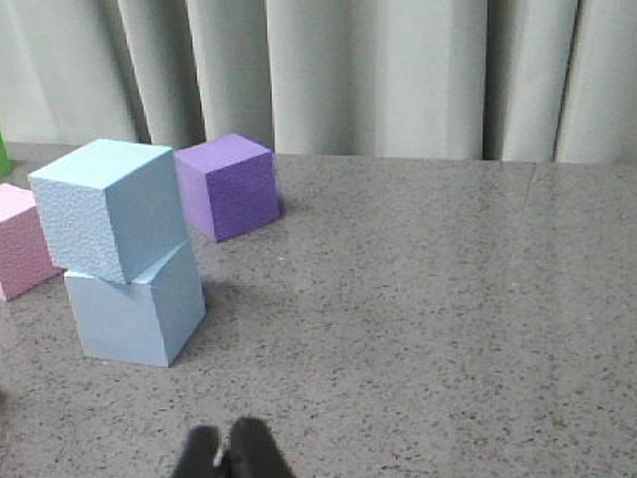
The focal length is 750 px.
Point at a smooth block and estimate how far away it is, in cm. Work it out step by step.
Pixel: (136, 312)
Edges: (76, 328), (204, 298)
Span in the image = sqrt((204 - 76)^2 + (328 - 298)^2) = 131 px
True span ≈ 8.3 cm
Distance from the camera = focal length * true span / span in the image = 750 * 8.3 / 131 = 47.5 cm
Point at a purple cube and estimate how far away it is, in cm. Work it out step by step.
Pixel: (228, 185)
Edges: (214, 140), (245, 233)
Span in the image = sqrt((245 - 214)^2 + (233 - 140)^2) = 98 px
True span ≈ 7.9 cm
Distance from the camera = focal length * true span / span in the image = 750 * 7.9 / 98 = 60.5 cm
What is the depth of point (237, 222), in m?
0.587
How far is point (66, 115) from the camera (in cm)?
83.2
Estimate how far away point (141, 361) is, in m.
0.459
